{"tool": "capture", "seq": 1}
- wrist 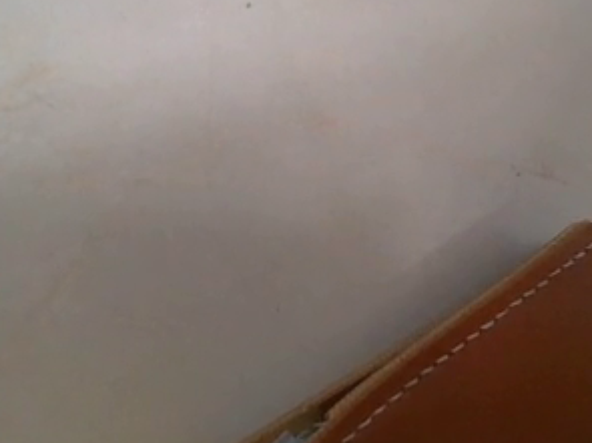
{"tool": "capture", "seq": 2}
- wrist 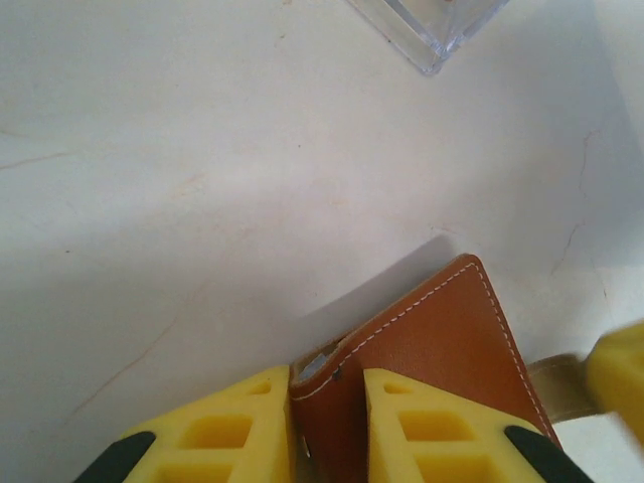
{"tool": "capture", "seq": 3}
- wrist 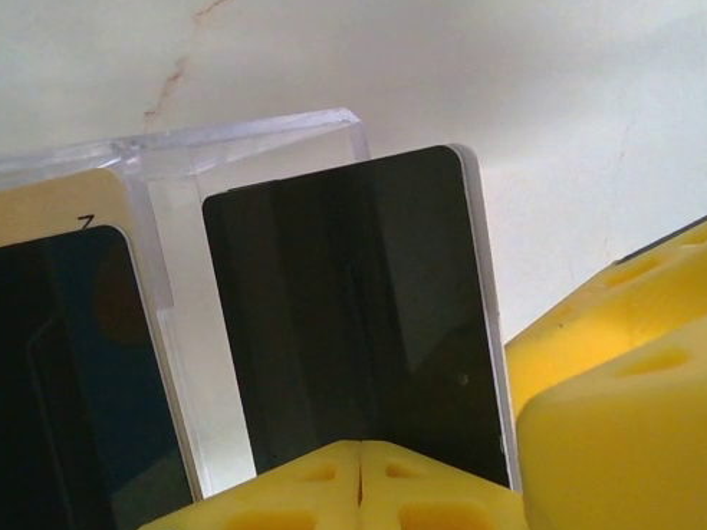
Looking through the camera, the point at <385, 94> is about 167 millimetres away.
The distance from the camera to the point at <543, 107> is 204 millimetres.
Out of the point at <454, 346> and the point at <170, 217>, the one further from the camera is the point at <170, 217>.
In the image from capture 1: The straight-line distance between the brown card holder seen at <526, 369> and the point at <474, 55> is 51 millimetres.
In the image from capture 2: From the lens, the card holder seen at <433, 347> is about 107 millimetres away.
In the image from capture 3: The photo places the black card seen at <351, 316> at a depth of 91 millimetres.
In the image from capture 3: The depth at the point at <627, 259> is 102 millimetres.
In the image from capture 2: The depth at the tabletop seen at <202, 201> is 94 millimetres.
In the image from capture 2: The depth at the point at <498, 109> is 165 millimetres.
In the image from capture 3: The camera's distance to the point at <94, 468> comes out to 116 millimetres.
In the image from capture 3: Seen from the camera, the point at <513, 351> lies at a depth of 83 millimetres.
